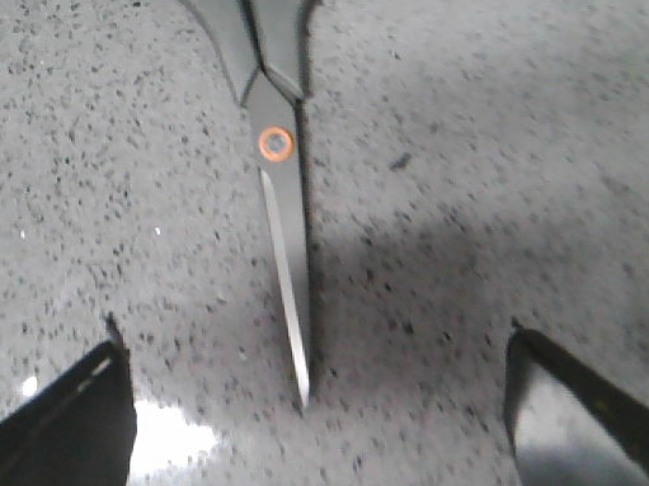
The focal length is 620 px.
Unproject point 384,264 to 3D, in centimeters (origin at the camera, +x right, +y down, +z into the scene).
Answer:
(2.0, 0.7, 20.7)

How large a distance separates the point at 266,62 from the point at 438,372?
0.379ft

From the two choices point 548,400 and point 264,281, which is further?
point 264,281

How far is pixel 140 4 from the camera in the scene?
21.0cm

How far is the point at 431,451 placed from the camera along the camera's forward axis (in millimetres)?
203

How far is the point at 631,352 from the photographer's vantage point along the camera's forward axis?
0.209m

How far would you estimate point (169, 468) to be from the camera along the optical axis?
19.8 centimetres

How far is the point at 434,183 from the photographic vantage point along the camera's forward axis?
210 mm

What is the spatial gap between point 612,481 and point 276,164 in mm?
142

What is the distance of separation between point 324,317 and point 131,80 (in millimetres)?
102

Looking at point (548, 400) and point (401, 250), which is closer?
point (548, 400)

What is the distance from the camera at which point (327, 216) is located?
0.207 m

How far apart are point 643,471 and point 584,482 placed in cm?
1.7

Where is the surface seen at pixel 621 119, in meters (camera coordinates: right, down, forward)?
(0.103, -0.043, 0.216)

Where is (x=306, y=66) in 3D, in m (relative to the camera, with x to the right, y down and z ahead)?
(-0.006, -0.061, 0.211)

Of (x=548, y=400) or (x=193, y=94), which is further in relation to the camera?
(x=193, y=94)

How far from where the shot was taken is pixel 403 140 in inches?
8.29

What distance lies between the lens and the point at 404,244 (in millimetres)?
208

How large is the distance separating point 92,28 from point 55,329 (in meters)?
0.100

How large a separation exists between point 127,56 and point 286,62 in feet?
0.179

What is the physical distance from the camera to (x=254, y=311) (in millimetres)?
203
